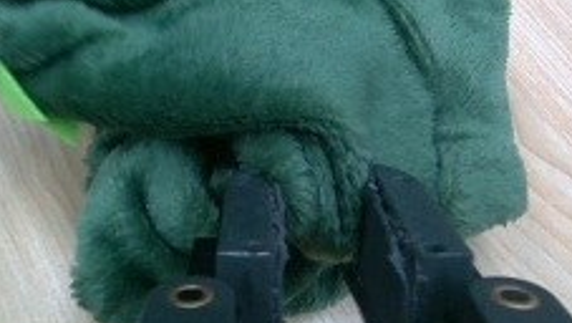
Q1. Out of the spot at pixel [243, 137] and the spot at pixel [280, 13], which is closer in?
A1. The spot at pixel [243, 137], I think.

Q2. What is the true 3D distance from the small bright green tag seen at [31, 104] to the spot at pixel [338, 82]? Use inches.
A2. Around 2.6 in.

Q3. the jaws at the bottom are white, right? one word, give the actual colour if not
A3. Black

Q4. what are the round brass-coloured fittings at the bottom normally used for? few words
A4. fastening parts together

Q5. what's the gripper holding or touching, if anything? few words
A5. dark green plush fabric

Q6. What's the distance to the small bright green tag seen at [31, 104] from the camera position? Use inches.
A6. The depth is 4.6 in.

